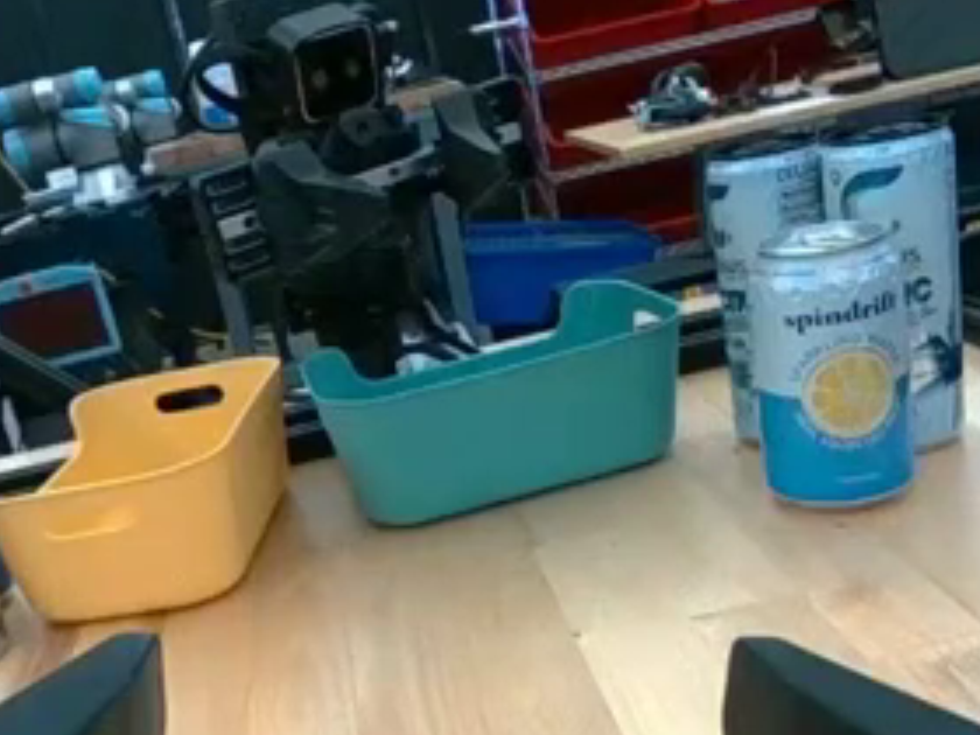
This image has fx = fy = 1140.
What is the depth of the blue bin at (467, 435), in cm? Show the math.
Real span ≈ 18.5 cm
Opposite edges: (338, 446), (676, 357)
Apparent span = √((676 - 338)² + (446 - 357)²) = 350 px
Depth = focal length × real span / apparent span = 1140 × 18.5 / 350 = 60.3 cm
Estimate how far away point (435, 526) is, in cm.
61.6
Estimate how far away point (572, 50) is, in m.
3.49
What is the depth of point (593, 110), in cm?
356.1
